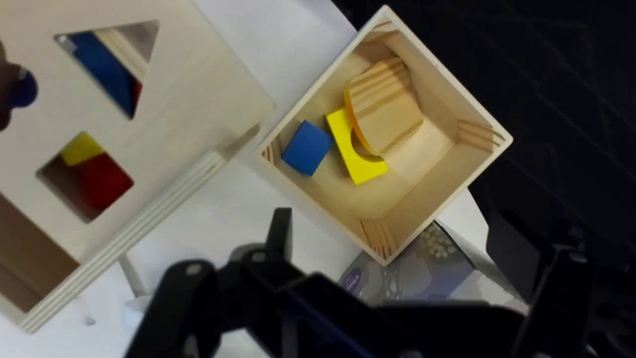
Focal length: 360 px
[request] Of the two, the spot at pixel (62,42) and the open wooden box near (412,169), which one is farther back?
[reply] the open wooden box near (412,169)
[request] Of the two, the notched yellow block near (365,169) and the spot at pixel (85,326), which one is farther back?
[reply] the spot at pixel (85,326)
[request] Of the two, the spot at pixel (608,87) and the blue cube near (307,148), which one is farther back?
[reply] the spot at pixel (608,87)
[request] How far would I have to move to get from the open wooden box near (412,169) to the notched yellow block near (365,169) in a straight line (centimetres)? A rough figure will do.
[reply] 6 centimetres
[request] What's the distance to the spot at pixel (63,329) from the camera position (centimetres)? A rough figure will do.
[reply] 34 centimetres
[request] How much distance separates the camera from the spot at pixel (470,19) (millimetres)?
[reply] 1045 millimetres
